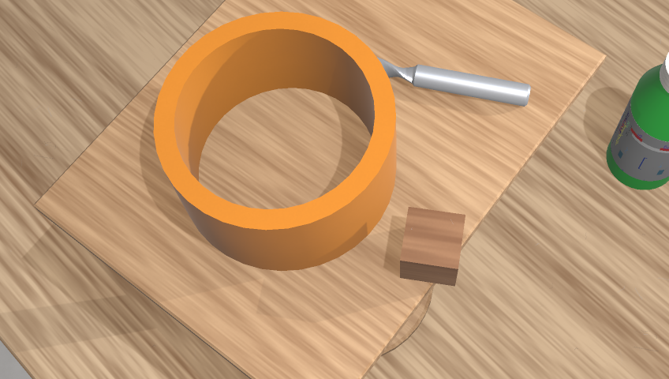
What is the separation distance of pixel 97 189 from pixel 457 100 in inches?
6.23

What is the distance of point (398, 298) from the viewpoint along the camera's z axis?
378mm

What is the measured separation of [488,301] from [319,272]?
23.9cm

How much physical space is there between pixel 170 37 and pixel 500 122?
0.349m

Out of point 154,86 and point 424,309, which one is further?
point 424,309

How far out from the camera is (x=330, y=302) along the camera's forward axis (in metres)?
0.379

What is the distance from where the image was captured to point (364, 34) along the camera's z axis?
1.398 ft

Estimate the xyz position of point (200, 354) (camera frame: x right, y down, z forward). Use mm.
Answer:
(-84, 103, 596)

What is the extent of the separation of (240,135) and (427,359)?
0.781 feet

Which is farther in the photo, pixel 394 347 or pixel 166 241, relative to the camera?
pixel 394 347

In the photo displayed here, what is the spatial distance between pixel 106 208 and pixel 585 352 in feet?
1.054

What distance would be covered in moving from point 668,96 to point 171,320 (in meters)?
0.328

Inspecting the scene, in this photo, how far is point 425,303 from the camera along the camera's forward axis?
1.940 ft

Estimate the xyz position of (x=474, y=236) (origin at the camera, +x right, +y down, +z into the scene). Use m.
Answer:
(0.090, 0.030, 0.615)

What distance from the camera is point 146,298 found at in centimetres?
61.2

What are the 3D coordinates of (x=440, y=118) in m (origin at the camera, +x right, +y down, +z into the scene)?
(0.045, -0.030, 0.407)

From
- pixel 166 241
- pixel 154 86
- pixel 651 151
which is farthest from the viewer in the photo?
pixel 651 151

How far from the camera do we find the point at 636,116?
21.90 inches

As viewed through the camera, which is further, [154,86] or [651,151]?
[651,151]

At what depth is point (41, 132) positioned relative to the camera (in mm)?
664

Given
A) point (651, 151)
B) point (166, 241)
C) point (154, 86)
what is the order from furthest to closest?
point (651, 151)
point (154, 86)
point (166, 241)

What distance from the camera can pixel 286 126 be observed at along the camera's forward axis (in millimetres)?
411

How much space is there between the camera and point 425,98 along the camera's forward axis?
41.2 centimetres
